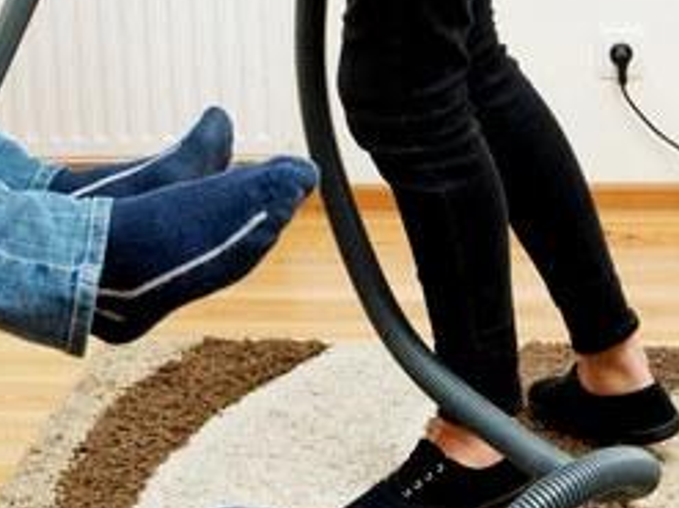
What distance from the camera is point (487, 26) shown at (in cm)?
210

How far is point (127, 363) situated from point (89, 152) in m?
0.82

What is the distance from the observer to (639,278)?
9.62ft

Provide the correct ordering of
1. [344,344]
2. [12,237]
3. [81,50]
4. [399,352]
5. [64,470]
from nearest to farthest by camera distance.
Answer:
[12,237] < [399,352] < [64,470] < [344,344] < [81,50]

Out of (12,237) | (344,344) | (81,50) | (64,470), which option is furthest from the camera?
(81,50)

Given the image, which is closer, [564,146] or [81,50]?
[564,146]

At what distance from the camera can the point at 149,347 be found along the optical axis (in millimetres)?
2610

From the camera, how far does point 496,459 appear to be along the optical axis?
205 cm

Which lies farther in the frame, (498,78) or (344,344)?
(344,344)

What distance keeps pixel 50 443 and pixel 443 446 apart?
1.68 ft

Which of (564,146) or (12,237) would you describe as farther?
(564,146)

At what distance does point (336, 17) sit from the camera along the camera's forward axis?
3.36 m

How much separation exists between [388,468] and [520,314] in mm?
617

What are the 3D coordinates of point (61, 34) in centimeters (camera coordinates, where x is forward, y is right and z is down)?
(322, -47, -37)

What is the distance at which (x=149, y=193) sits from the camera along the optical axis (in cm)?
149

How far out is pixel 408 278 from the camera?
297cm

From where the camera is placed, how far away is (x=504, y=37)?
323 cm

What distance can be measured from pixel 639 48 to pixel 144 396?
120 cm

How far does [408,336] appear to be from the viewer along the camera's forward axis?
6.12 feet

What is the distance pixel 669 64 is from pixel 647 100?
0.07 meters

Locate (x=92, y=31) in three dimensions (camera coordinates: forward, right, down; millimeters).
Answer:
(3220, -414, -374)

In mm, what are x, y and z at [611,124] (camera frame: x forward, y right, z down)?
(3263, 452, -215)

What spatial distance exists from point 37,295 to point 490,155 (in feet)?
2.33
